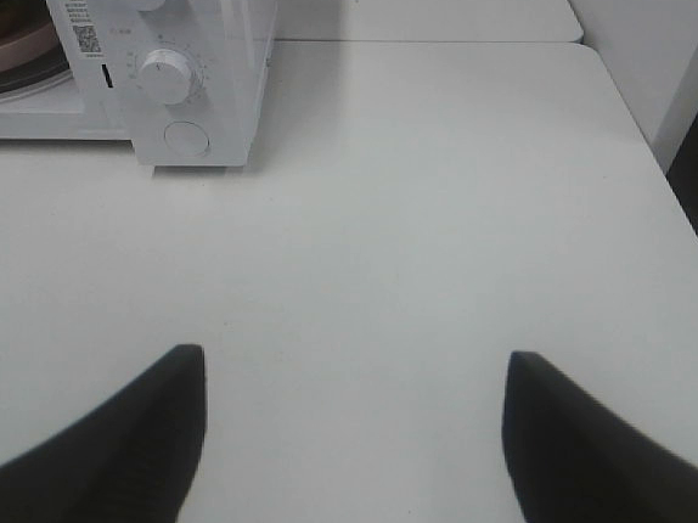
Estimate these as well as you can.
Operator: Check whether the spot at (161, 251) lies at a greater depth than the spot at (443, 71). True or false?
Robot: False
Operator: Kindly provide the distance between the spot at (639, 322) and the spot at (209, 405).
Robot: Straight line: 29.8 cm.
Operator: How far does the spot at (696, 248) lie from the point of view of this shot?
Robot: Around 47.5 cm.
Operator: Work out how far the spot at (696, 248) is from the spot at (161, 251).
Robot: approx 41.7 cm
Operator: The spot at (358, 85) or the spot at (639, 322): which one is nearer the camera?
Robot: That would be the spot at (639, 322).
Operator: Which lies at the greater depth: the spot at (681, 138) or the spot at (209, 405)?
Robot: The spot at (681, 138), by depth.
